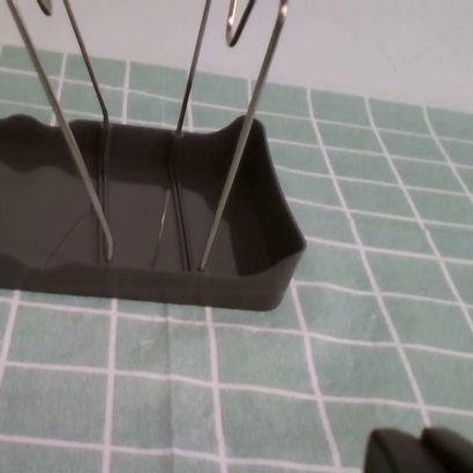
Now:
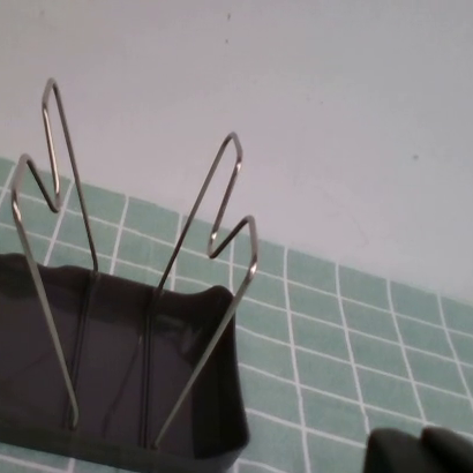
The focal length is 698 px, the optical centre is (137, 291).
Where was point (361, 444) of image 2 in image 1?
[428, 255]
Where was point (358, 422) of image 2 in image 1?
[419, 237]
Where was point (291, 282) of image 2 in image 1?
[319, 120]
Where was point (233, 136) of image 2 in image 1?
out of view
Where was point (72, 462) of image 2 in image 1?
[114, 302]
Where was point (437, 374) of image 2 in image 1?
out of view
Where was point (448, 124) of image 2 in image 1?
out of view
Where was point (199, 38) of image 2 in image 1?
out of view
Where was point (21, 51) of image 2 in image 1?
out of view
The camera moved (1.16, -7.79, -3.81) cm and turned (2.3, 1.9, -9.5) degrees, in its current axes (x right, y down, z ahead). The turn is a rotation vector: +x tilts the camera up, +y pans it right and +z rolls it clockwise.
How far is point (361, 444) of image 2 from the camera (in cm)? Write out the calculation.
In image 1: (428, 255)
Lens distortion: small
With the camera's turn undone = (428, 255) rotated by (-2.3, -1.9, 9.5) degrees = (401, 329)
Disparity in y = 329 - 444 = -115 px
Pixels from centre = 329 - 291 = 38 px
Depth = (focal length · move down - pixels from centre · move ahead) / disparity = (698 · (-7.79) - 38 · (-3.81)) / (-115) = (-5437.42 - (-144.78)) / (-115) = -5292.64 / (-115) = 46.0 cm
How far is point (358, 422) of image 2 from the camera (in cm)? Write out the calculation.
In image 1: (419, 237)
Lens distortion: small
With the camera's turn undone = (419, 237) rotated by (-2.3, -1.9, 9.5) degrees = (395, 310)
Disparity in y = 310 - 422 = -112 px
Pixels from centre = 310 - 291 = 19 px
Depth = (focal length · move down - pixels from centre · move ahead) / disparity = (698 · (-7.79) - 19 · (-3.81)) / (-112) = (-5437.42 - (-72.39)) / (-112) = -5365.03 / (-112) = 47.9 cm
